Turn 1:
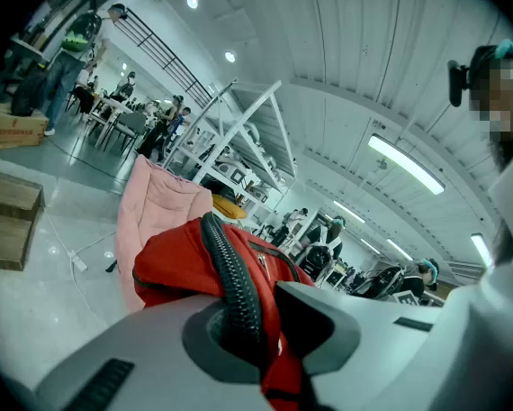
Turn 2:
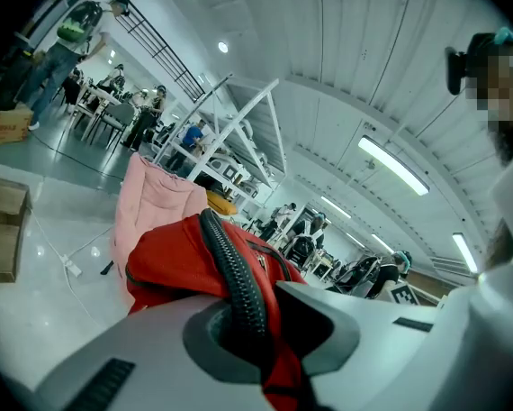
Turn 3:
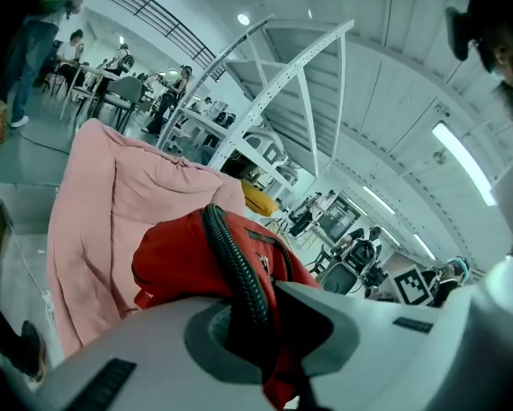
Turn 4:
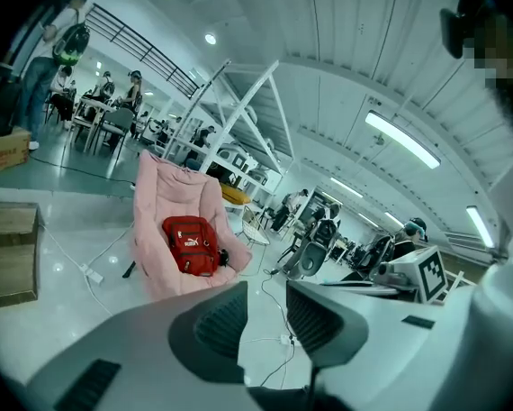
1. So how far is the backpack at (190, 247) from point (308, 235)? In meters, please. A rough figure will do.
1.6
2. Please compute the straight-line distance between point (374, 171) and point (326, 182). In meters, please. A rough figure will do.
2.0
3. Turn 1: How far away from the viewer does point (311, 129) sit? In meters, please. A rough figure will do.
2.6
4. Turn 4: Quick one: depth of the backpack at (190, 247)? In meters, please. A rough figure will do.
0.7
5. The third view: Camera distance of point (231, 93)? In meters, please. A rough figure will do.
4.5
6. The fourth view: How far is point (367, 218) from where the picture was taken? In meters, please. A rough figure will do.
4.2
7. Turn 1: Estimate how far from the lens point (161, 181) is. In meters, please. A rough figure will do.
0.8
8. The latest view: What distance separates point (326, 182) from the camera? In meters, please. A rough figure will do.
4.6
